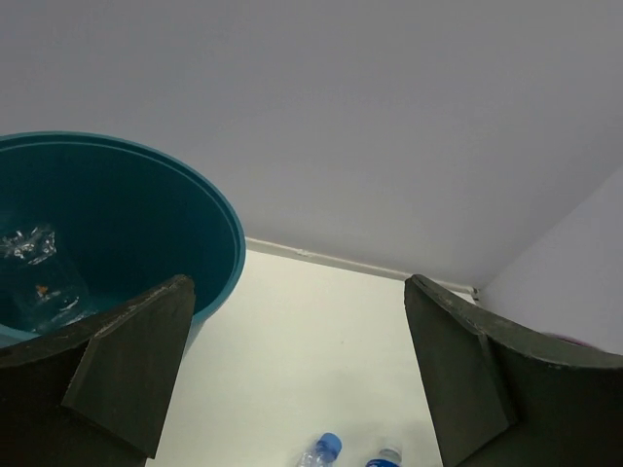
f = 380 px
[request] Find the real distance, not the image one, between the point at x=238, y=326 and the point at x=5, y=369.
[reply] Close to 582 mm.
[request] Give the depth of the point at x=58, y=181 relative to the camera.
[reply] 382 mm from the camera.
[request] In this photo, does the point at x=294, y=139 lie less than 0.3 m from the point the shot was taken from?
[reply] No.
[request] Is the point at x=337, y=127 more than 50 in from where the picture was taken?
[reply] No.
